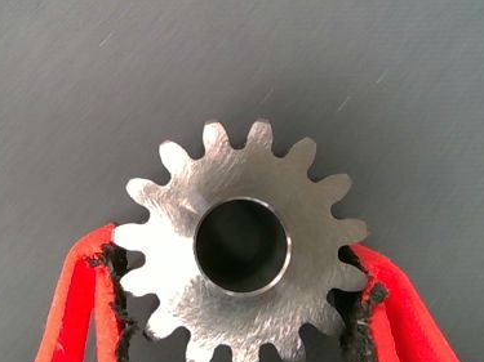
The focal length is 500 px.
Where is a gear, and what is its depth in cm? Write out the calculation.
Position in the image: (242, 314)
Endpoints: (123, 277), (358, 220)
Size in the image = √((358 − 123)² + (277 − 220)²) = 242 px
Actual size ≈ 4.2 cm
Distance from the camera = focal length × actual size ÷ size in the image = 500 × 4.2 ÷ 242 = 8.7 cm
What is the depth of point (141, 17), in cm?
11.2
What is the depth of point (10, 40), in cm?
11.2
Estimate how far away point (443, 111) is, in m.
0.110
